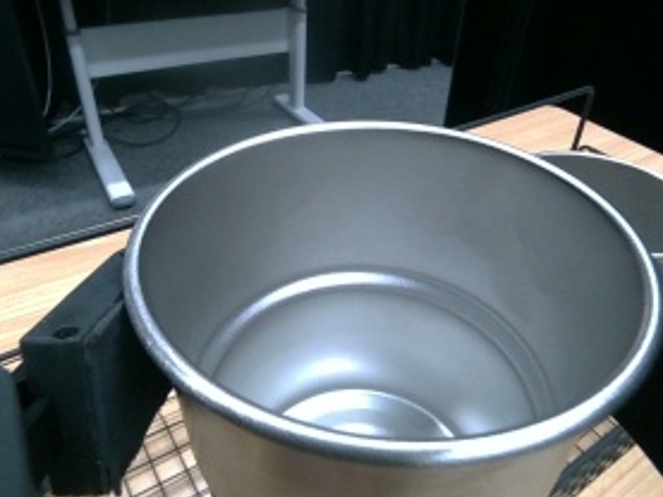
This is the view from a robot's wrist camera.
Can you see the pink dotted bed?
no

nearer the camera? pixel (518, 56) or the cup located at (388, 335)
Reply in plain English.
It looks like the cup located at (388, 335) is nearer.

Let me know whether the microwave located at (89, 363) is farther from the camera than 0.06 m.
I can't find the microwave in this picture.

